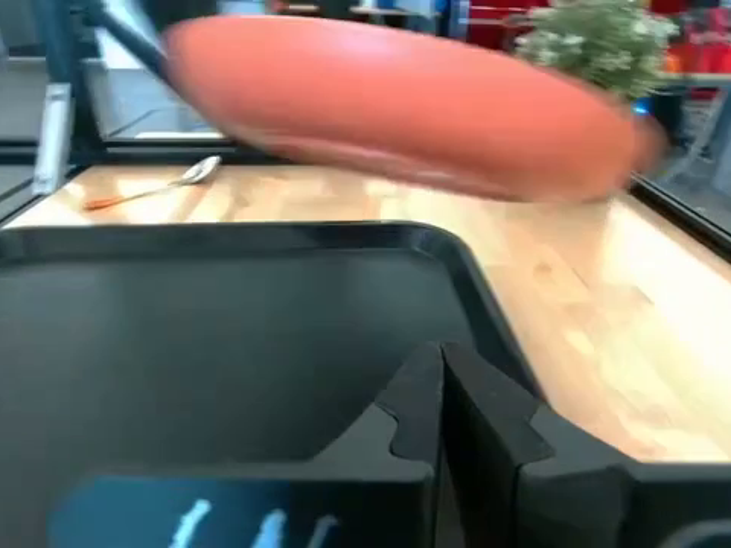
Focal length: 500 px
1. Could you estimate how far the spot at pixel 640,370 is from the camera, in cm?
Its depth is about 31.6 cm.
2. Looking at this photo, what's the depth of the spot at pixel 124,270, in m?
0.434 m from the camera.
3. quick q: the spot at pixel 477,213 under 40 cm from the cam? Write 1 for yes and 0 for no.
0
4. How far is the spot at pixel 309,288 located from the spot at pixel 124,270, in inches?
I'd say 6.6 in.
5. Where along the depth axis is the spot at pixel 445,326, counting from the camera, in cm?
35.8 cm or so.
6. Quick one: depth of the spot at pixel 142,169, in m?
0.691 m or so.
